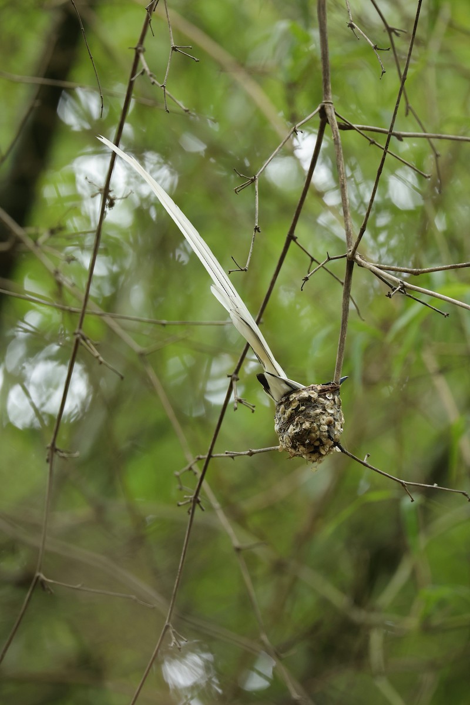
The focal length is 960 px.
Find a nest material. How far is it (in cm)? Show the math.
Position in the image: (310, 422)
Edge pixels: (296, 455), (324, 384)
Span in the image = sqrt((324 - 296)^2 + (455 - 384)^2) = 76 px
True span ≈ 6.1 cm
Depth = focal length * true span / span in the image = 960 * 6.1 / 76 = 77.1 cm
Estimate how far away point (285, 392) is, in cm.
79.0
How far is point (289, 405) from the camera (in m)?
0.778
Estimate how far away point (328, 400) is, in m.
0.766
